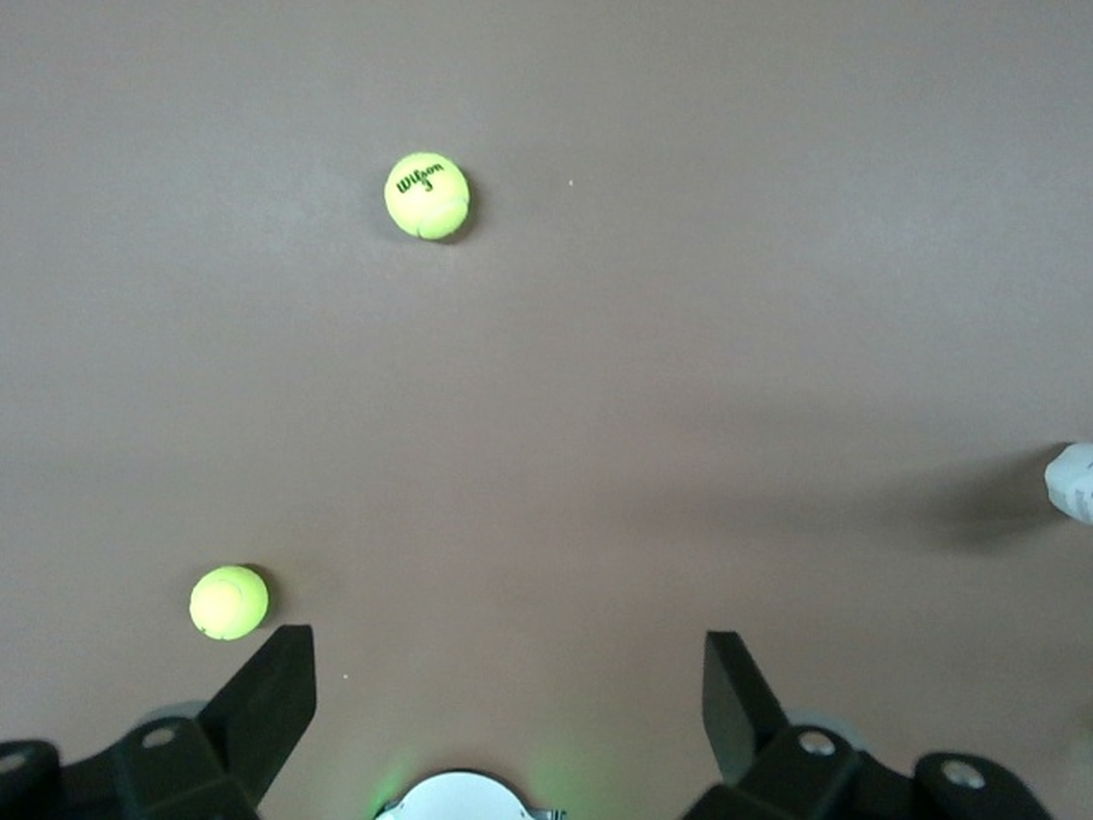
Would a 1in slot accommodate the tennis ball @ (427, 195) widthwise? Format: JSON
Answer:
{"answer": false}
